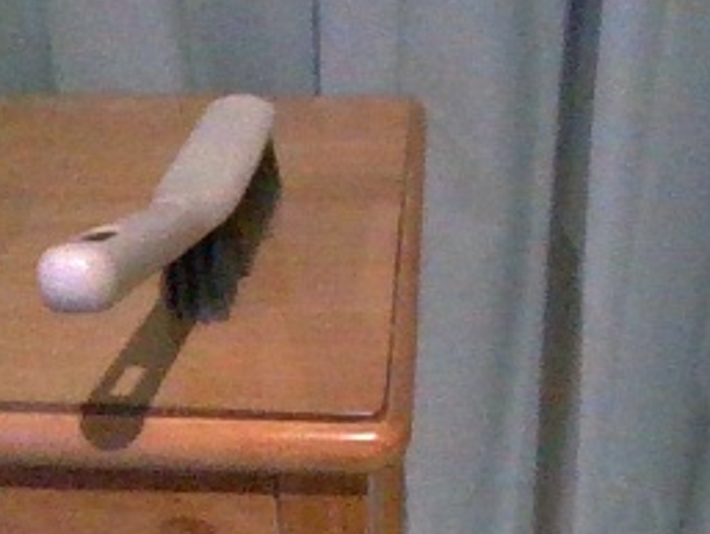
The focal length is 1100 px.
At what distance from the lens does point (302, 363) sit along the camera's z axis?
0.481m

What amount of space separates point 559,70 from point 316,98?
0.181 metres

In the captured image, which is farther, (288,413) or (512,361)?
(512,361)

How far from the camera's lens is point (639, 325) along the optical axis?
886 mm

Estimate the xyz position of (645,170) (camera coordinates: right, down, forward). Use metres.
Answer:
(0.214, -0.071, 0.810)

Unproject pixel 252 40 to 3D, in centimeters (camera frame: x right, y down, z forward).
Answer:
(-7.3, -16.3, 81.8)

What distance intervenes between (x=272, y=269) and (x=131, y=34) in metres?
0.306

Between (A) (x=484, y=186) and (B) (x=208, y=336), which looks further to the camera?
(A) (x=484, y=186)

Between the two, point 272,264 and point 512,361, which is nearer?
point 272,264

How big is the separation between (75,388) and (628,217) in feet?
1.529

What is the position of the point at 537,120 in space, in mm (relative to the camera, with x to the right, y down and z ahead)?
(138, -109, 834)

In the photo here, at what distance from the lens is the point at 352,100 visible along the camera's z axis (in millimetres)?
777

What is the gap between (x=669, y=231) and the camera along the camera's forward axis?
84.2 cm

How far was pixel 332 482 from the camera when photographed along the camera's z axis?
46.1cm

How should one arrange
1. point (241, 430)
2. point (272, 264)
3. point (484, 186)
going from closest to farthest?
point (241, 430), point (272, 264), point (484, 186)

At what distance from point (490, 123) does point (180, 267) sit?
37.4 cm

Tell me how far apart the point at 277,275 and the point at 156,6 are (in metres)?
0.310

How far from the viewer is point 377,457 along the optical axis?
1.450ft

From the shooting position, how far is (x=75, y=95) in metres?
0.793

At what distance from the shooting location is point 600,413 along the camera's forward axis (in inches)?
34.66

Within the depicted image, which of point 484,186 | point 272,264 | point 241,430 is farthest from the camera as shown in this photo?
point 484,186

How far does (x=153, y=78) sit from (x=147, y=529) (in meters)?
0.408

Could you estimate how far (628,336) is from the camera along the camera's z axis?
891 mm
